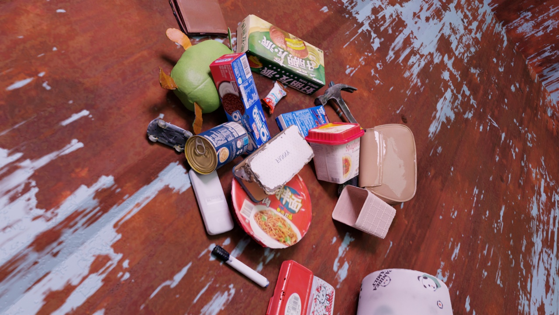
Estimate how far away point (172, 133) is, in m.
0.739
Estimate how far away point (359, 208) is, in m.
0.903
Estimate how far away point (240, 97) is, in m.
0.783
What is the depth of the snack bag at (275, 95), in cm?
96.9
